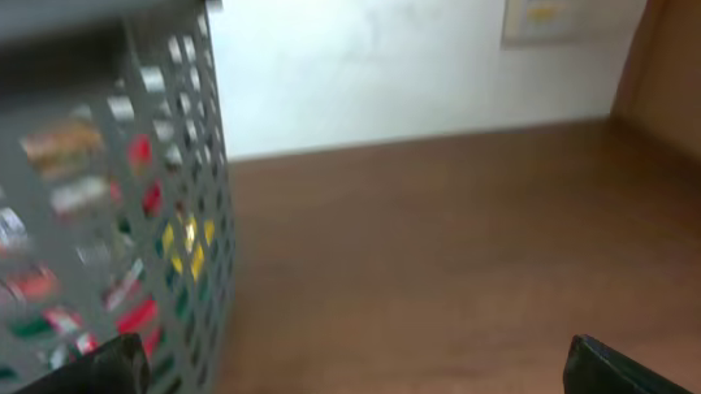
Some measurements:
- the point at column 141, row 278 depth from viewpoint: 19.1 centimetres
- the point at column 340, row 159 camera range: 62.0 centimetres
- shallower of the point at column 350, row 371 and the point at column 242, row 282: the point at column 350, row 371
